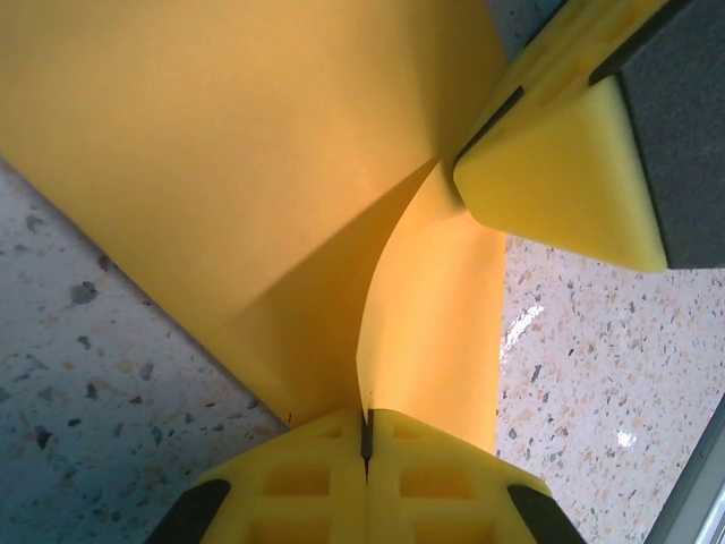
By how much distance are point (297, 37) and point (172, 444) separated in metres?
0.076

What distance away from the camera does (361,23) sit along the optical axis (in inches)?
3.39

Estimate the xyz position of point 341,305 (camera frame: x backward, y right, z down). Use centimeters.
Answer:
(-8.8, -0.4, 0.7)

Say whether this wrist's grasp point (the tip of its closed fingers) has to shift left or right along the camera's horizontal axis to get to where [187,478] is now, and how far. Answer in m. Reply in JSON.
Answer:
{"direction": "left", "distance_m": 0.033}

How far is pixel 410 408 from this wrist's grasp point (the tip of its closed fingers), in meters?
0.012

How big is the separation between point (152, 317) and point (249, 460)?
2.9 cm

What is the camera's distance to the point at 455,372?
105 millimetres

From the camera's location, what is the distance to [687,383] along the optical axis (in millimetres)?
169

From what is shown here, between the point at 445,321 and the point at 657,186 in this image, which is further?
the point at 445,321

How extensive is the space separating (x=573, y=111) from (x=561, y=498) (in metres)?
0.120

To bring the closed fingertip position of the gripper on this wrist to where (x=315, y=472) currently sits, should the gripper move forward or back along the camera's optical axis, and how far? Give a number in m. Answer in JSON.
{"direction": "back", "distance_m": 0.024}

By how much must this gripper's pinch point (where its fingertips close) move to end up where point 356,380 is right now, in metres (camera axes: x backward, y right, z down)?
(0.001, -0.003, -0.012)

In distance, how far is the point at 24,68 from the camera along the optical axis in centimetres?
6.2

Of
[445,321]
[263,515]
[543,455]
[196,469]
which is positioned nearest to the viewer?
[263,515]

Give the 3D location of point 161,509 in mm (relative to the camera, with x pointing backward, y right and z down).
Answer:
(-77, -36, 42)

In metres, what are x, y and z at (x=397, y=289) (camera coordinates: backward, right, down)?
(-0.094, 0.007, 0.004)

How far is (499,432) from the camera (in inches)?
4.66

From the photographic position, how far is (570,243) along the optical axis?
0.272 feet

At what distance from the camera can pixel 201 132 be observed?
7.5cm

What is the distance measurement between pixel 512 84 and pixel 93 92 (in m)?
0.080

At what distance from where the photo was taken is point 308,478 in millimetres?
70

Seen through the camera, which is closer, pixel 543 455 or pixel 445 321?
pixel 445 321

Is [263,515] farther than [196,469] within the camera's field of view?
No

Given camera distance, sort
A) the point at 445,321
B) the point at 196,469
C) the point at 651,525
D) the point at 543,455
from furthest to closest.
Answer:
the point at 651,525 → the point at 543,455 → the point at 445,321 → the point at 196,469

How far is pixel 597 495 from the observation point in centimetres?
14.4

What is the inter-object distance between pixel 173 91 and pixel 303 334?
0.158 feet

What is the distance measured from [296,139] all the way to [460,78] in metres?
0.043
